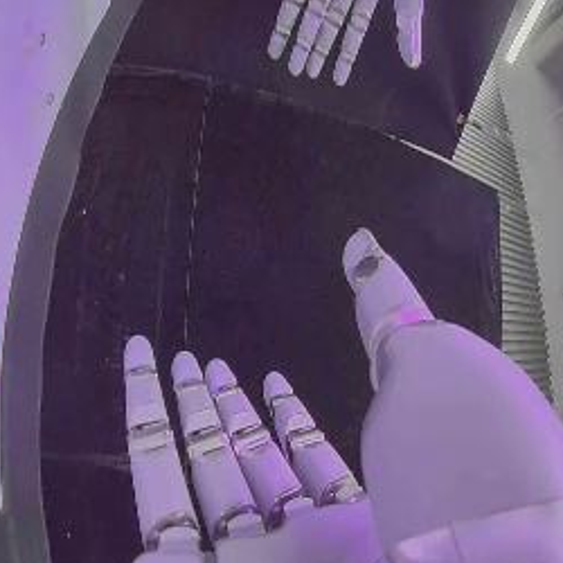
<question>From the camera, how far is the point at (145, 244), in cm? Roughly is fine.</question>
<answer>73 centimeters</answer>
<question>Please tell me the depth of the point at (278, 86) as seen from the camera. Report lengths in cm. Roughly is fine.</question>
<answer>82 centimeters</answer>
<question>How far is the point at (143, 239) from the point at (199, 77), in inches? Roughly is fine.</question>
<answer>14 inches</answer>
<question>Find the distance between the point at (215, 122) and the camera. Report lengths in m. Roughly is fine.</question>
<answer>0.79 meters</answer>
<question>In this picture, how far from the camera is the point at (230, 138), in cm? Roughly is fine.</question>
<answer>80 centimeters</answer>
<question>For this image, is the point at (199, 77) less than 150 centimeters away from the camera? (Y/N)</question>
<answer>Y</answer>
